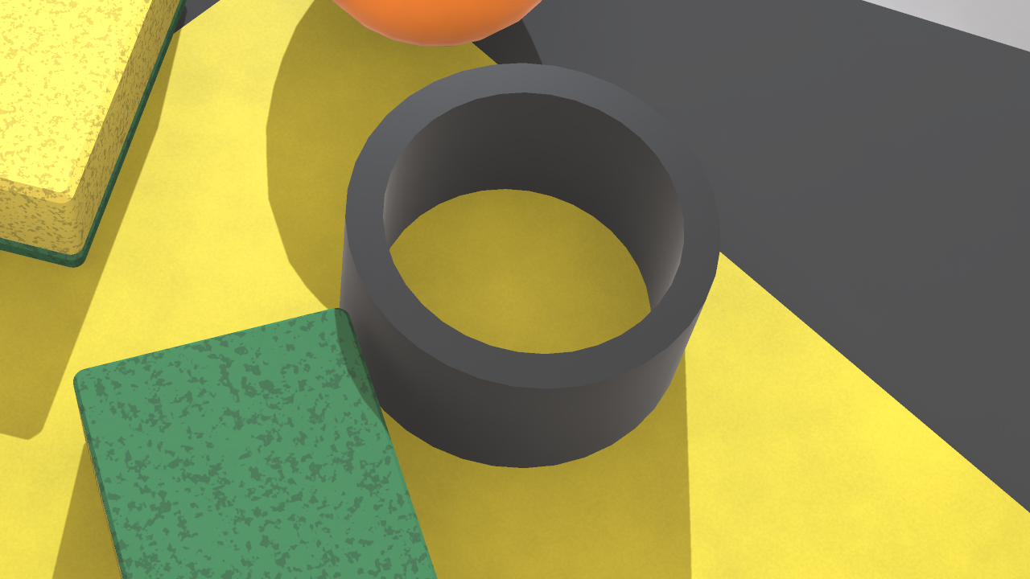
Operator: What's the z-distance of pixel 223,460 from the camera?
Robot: 445 mm
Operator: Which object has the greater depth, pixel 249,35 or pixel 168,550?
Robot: Pixel 249,35
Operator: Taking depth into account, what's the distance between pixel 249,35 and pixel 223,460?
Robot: 153 mm
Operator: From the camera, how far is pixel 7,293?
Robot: 498 mm
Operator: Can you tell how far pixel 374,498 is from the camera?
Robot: 445 mm
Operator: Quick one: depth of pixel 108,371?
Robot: 453 mm
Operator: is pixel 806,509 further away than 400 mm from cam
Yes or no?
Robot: Yes
